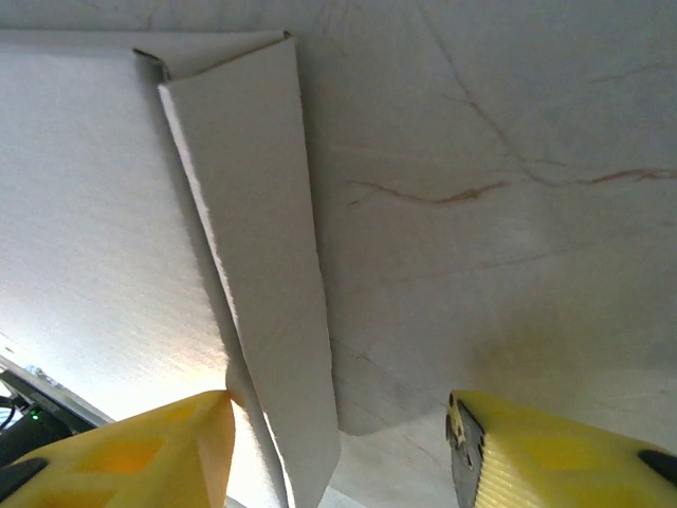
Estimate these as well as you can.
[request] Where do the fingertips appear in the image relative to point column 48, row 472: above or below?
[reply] above
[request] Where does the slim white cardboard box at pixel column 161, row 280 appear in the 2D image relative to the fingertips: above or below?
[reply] above
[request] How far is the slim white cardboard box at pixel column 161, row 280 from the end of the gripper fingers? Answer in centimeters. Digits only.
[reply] 4.8
